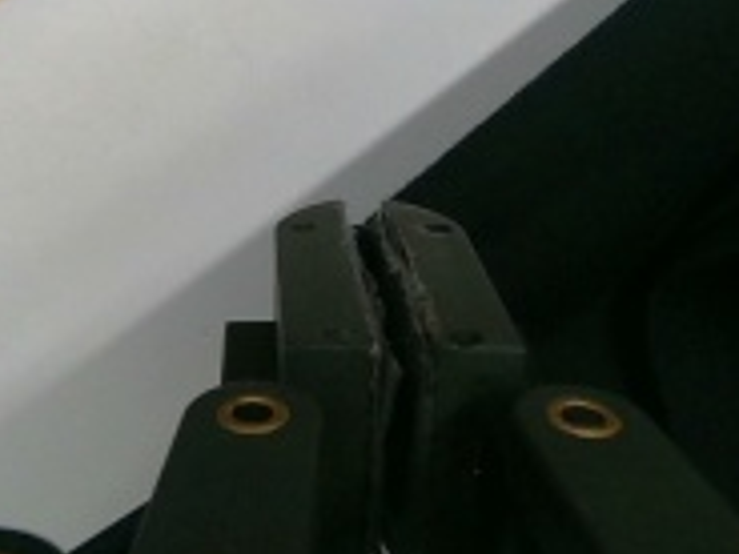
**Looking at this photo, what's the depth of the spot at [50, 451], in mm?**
205 mm.

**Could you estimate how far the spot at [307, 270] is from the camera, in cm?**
9.4 cm.

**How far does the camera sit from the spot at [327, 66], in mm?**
252 mm.

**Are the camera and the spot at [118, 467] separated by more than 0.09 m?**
Yes.

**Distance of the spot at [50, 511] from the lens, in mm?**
200 mm.

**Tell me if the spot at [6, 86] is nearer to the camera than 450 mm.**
Yes.

